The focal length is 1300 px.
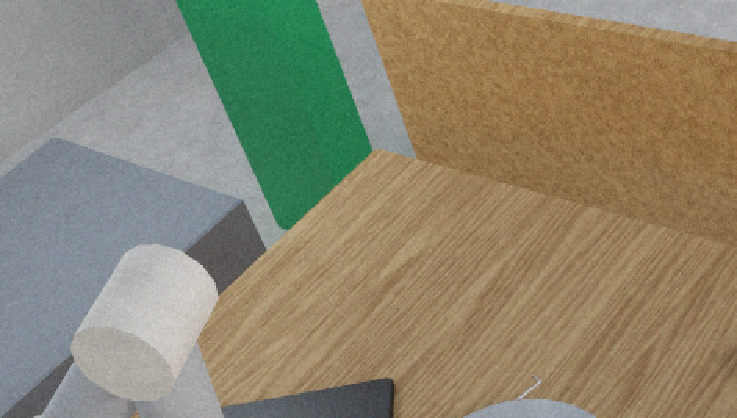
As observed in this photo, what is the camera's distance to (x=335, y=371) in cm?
160.6

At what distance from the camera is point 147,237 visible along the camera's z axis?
2212mm

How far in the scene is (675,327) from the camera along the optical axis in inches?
58.53

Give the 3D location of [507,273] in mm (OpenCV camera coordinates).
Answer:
(177, 82, 1650)

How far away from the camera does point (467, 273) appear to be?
1.68 metres

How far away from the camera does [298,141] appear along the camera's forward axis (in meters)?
2.88

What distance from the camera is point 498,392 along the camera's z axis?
1.50 metres

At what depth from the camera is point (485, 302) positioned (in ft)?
5.31

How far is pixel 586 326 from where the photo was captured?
5.031 ft

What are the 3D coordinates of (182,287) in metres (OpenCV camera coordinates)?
(-0.137, 0.058, 0.971)

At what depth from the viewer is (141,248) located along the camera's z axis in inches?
39.09
